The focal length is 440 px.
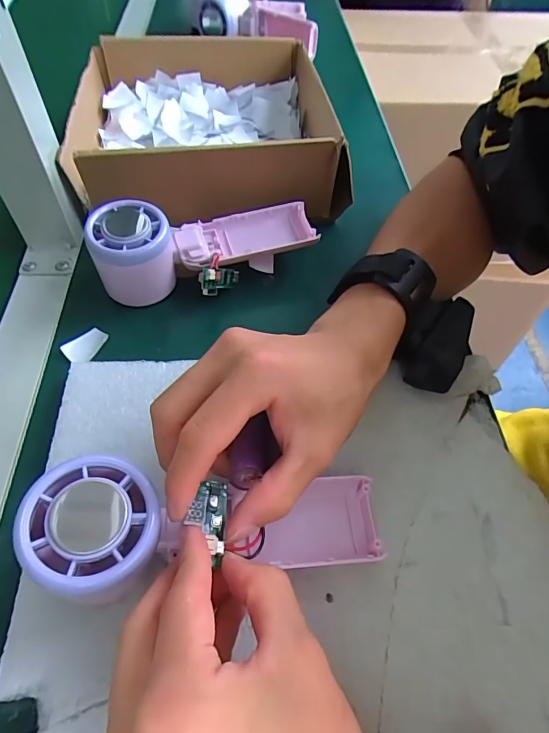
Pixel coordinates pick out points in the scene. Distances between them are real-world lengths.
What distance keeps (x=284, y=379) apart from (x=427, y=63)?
0.86 m

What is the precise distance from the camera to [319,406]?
201 mm

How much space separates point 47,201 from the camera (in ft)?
1.08

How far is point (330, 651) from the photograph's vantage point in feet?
0.67

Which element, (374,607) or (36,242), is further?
(36,242)

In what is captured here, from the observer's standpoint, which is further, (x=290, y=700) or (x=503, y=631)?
(x=503, y=631)

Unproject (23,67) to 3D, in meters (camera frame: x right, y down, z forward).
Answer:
(-0.160, -0.191, 0.283)

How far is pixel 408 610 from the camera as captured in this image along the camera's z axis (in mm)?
216

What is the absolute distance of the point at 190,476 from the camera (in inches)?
7.17

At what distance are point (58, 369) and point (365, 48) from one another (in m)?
0.80

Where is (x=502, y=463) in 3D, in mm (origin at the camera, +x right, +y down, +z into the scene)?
(135, 57, 258)

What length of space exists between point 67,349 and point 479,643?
0.965ft

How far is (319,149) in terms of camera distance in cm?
33.9

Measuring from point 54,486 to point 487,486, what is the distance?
226 mm

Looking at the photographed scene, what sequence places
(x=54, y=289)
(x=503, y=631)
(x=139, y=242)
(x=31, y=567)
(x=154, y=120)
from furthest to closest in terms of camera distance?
1. (x=154, y=120)
2. (x=54, y=289)
3. (x=139, y=242)
4. (x=503, y=631)
5. (x=31, y=567)

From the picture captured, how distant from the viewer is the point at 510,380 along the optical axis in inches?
46.76

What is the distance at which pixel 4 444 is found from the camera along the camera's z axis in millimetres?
266

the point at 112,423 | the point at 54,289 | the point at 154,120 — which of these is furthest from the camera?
the point at 154,120

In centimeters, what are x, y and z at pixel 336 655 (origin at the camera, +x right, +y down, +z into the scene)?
(2.9, 13.6, 20.5)

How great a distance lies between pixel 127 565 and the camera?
0.18 meters

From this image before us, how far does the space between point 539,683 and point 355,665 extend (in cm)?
8.4

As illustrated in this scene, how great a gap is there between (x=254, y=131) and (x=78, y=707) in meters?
0.46

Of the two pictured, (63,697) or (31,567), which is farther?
(63,697)
